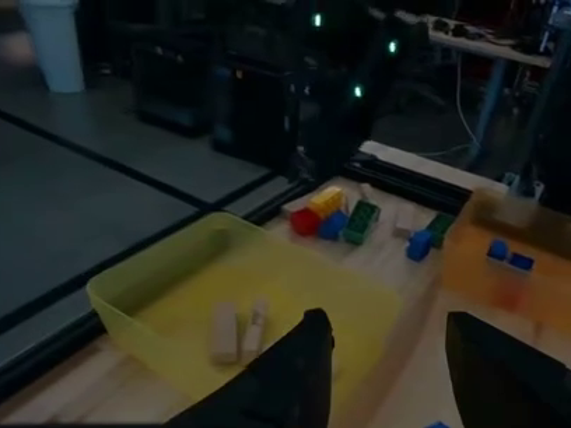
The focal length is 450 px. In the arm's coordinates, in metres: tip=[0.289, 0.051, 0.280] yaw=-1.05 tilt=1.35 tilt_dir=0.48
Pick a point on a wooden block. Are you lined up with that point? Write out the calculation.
Wooden block: pixel (226, 343)
Where the gripper would land if lowered vertically: below the picture
Offset right in the picture ≈ -0.090 m
Offset up in the picture ≈ 0.239 m
Picture right, in the arm's axes = (cos(yaw), sin(yaw)) = (cos(-1.05), sin(-1.05)) = (0.498, -0.867)
Picture up, in the arm's axes = (-sin(yaw), cos(yaw)) = (0.867, 0.498)
Move = offset right · picture right + offset up · picture up = -0.090 · (0.498, -0.867) + 0.239 · (0.867, 0.498) = (0.162, 0.197) m
Goal = tip + move = (0.289, 0.051) + (0.162, 0.197) = (0.451, 0.248) m
Distance to move = √(0.162² + 0.197²) = 0.255 m
Lined up (within 0.02 m)? 0.255 ≥ 0.02, so no
